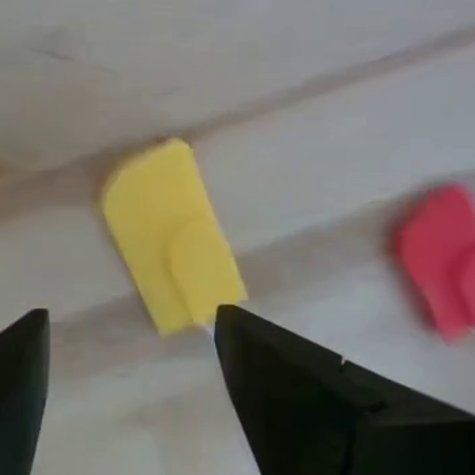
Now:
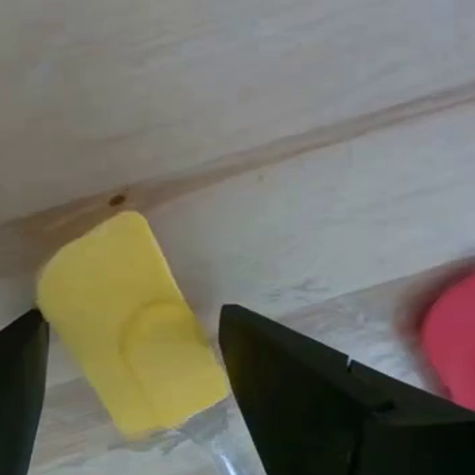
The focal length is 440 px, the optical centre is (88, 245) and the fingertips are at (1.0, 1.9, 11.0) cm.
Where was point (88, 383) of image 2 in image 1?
[139, 297]
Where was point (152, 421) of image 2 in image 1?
[190, 319]
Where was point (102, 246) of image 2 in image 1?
[154, 170]
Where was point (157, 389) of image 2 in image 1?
[194, 291]
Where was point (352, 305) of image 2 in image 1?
[342, 228]
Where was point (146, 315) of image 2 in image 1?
[184, 231]
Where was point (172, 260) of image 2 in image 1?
[206, 183]
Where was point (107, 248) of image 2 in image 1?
[157, 173]
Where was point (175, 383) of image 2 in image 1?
[207, 286]
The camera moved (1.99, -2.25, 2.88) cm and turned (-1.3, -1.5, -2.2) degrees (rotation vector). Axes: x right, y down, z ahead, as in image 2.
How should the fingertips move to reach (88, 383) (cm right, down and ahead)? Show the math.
Match in image 1: (139, 297)
Lens distortion: small
Corrected for the turn = (139, 297) rotated by (1.3, 1.5, 2.2) degrees = (149, 289)
Shift in y = 289 - 383 = -94 px
Pixels from centre = 289 - 245 = 44 px
Depth = (focal length × move down - pixels from centre × move ahead) / shift = (440 × (-2.25) - 44 × 2.88) / (-94) = (-990 - 126.72) / (-94) = -1116.72 / (-94) = 11.9 cm
Right of the camera = (x - centre x) × depth / focal length = (88 - 88) × 11.9 / 440 = 0.0 cm
Down from the camera = (y - centre y) × depth / focal length = (383 - 245) × 11.9 / 440 = 3.7 cm
Offset = (right, down, depth) - fingertips = (0.0, 3.7, 11.9) - (1.0, 1.9, 11.0) = (-1.0, 1.8, 0.9) cm
Between the fingers? no
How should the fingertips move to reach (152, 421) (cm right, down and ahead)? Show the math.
Match in image 1: (190, 319)
Lens distortion: small
Corrected for the turn = (190, 319) rotated by (1.3, 1.5, 2.2) degrees = (199, 313)
Shift in y = 313 - 421 = -108 px
Pixels from centre = 313 - 245 = 68 px
Depth = (focal length × move down - pixels from centre × move ahead) / shift = (440 × (-2.25) - 68 × 2.88) / (-108) = (-990 - 195.84) / (-108) = -1185.84 / (-108) = 11.0 cm
Right of the camera = (x - centre x) × depth / focal length = (152 - 88) × 11.0 / 440 = 1.6 cm
Down from the camera = (y - centre y) × depth / focal length = (421 - 245) × 11.0 / 440 = 4.4 cm
Offset = (right, down, depth) - fingertips = (1.6, 4.4, 11.0) - (1.0, 1.9, 11.0) = (0.6, 2.5, 0.0) cm
Between the fingers? no
